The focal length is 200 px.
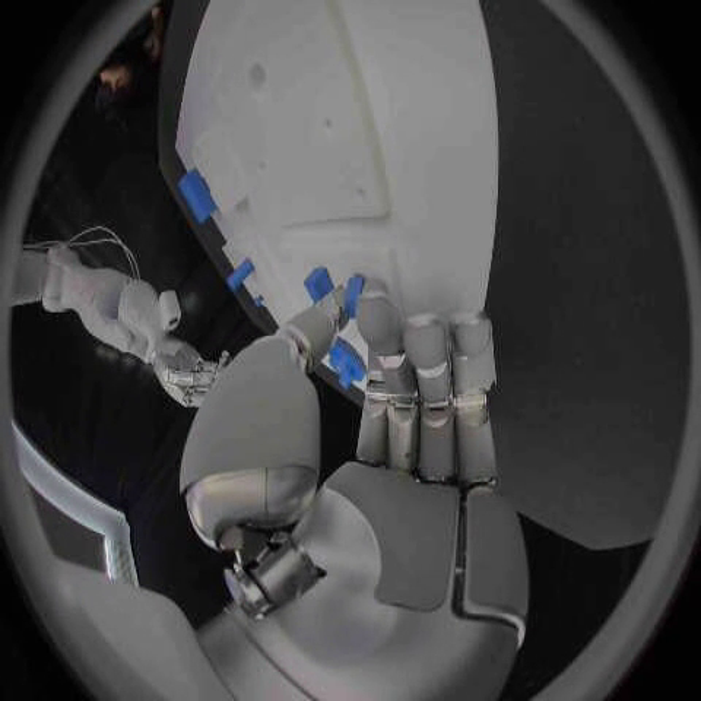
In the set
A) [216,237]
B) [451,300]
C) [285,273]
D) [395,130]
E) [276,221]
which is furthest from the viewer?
[216,237]

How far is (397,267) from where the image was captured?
112 millimetres

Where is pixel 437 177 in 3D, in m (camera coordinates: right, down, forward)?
(0.034, -0.057, 0.066)

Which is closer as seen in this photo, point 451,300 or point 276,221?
point 451,300

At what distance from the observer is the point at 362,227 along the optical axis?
0.108 m

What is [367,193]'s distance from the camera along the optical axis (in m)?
0.083

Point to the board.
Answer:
(336,117)

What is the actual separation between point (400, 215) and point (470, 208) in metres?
0.035

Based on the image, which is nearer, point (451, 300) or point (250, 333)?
point (451, 300)

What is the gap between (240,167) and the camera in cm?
13.1

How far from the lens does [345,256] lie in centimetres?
12.3

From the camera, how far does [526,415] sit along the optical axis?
0.117 m

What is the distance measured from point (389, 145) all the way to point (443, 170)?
0.025 meters

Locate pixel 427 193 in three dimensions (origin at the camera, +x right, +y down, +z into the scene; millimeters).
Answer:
(32, -55, 73)

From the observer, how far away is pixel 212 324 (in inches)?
46.52

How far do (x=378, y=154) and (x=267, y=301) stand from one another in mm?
276

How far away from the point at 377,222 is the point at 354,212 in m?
0.014

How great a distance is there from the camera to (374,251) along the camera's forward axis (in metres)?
0.106
